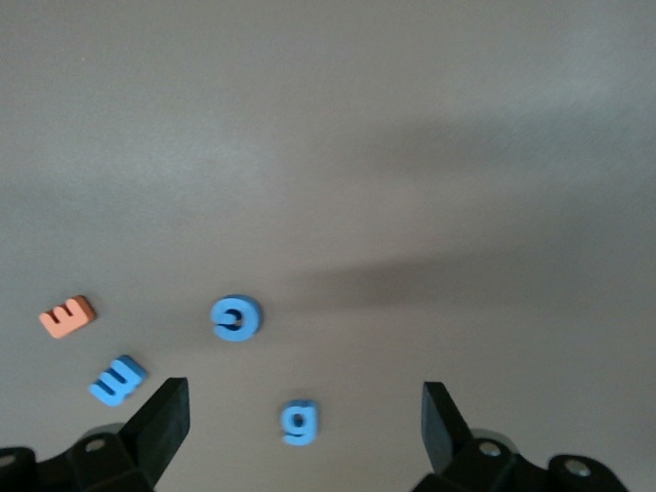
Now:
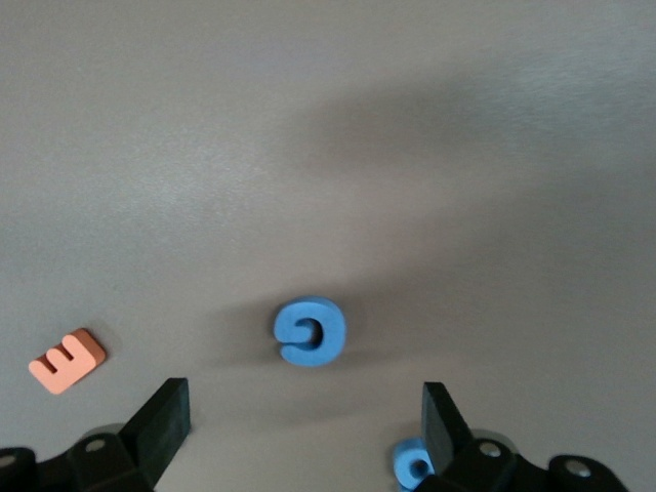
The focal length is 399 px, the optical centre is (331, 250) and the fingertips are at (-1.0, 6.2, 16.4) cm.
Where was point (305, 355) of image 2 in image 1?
[230, 333]
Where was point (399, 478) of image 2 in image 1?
[282, 426]
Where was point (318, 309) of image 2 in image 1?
[242, 304]
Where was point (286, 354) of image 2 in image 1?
[217, 330]
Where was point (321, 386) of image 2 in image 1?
[238, 356]
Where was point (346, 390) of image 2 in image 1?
[256, 360]
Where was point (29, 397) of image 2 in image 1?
[36, 337]
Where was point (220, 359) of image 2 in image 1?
[175, 328]
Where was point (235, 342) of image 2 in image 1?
[185, 318]
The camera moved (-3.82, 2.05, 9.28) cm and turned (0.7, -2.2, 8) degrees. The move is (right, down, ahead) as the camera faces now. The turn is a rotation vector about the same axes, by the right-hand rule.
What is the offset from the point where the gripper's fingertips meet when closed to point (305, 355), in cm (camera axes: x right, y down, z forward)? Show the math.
In image 1: (230, 333)
Lens distortion: small
Without the rotation = (230, 333) rotated by (-0.7, 2.2, -8) degrees = (259, 349)
Disparity in x = 259 - 305 = -46 px
Pixels from centre = 259 - 331 = -72 px
Depth = (focal length * move right - pixels from centre * move ahead) / disparity = (399 * (-3.82) - (-72) * 9.28) / (-46) = (-1524.18 - (-668.16)) / (-46) = -856.02 / (-46) = 18.6 cm
Right of the camera = (x - centre x) * depth / focal length = (305 - 331) * 18.6 / 399 = -1.2 cm
Down from the camera = (y - centre y) * depth / focal length = (355 - 250) * 18.6 / 399 = 4.9 cm
From the fingertips = (right, down, depth) - fingertips = (-1.2, 4.9, 18.6) - (-1.0, 6.2, 16.4) = (-0.2, -1.3, 2.2) cm
Would the fingertips close on that exact spot? no
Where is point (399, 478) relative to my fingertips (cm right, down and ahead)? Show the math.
In image 1: (282, 426)
Lens distortion: small
Without the rotation = (282, 426) rotated by (-0.7, 2.2, -8) degrees = (323, 435)
Disparity in x = 323 - 399 = -76 px
Pixels from centre = 323 - 331 = -8 px
Depth = (focal length * move right - pixels from centre * move ahead) / disparity = (399 * (-3.82) - (-8) * 9.28) / (-76) = (-1524.18 - (-74.24)) / (-76) = -1449.94 / (-76) = 19.1 cm
Right of the camera = (x - centre x) * depth / focal length = (399 - 331) * 19.1 / 399 = 3.3 cm
Down from the camera = (y - centre y) * depth / focal length = (478 - 250) * 19.1 / 399 = 10.9 cm
From the fingertips = (right, down, depth) - fingertips = (3.3, 10.9, 19.1) - (-1.0, 6.2, 16.4) = (4.3, 4.7, 2.7) cm
Would the fingertips close on that exact spot? no
